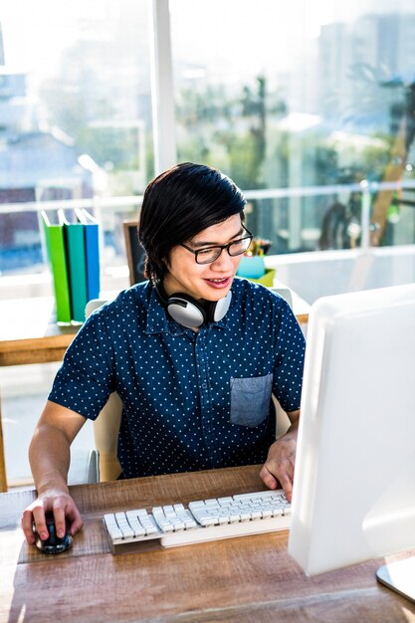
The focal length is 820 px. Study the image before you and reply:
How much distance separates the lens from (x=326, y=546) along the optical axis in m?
1.01

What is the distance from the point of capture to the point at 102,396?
5.36ft

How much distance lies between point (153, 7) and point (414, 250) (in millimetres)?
1446

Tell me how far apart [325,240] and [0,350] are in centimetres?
150

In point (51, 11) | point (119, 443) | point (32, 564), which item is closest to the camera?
point (32, 564)

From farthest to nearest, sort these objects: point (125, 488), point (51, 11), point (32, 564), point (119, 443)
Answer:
point (51, 11), point (119, 443), point (125, 488), point (32, 564)

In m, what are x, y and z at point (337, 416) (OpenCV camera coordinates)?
(0.15, 0.12, 0.94)

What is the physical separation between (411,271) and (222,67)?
3.84 ft

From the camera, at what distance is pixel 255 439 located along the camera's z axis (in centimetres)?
172

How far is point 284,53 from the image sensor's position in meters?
3.00

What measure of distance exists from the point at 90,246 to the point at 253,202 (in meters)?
0.95

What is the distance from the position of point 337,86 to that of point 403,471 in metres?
2.35

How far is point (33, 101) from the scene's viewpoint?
2.82m

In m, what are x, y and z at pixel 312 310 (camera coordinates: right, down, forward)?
(0.12, 0.00, 0.92)

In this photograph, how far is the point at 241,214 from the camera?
5.29 ft

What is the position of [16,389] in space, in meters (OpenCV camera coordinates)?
(-0.73, 0.30, 3.16)

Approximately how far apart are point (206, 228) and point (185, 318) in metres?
0.19

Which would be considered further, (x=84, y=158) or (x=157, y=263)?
(x=84, y=158)

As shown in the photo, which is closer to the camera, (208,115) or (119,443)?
(119,443)

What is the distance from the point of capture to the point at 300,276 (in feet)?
10.7

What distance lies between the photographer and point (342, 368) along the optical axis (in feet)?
3.02

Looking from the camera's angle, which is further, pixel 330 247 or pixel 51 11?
pixel 330 247

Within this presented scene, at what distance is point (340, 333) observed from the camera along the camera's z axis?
900mm
